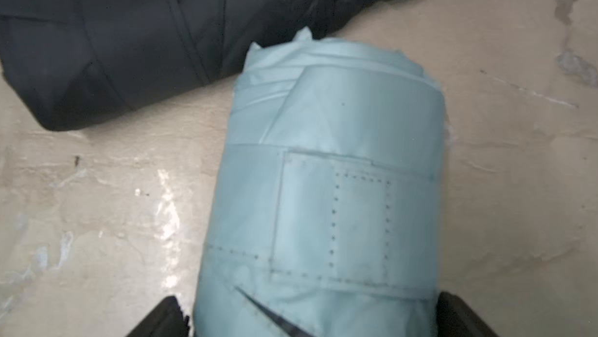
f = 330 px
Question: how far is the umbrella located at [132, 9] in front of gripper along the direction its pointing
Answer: 4.4 cm

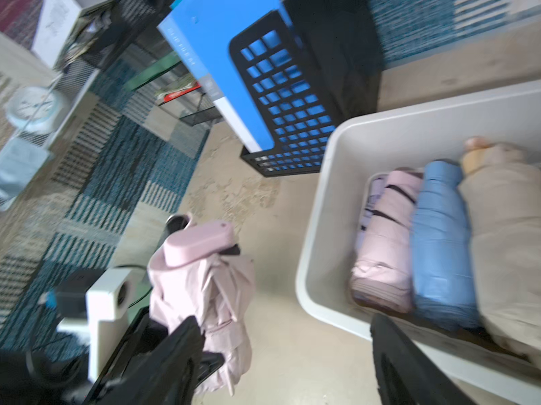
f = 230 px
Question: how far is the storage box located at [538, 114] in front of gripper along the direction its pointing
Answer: 14.6 cm

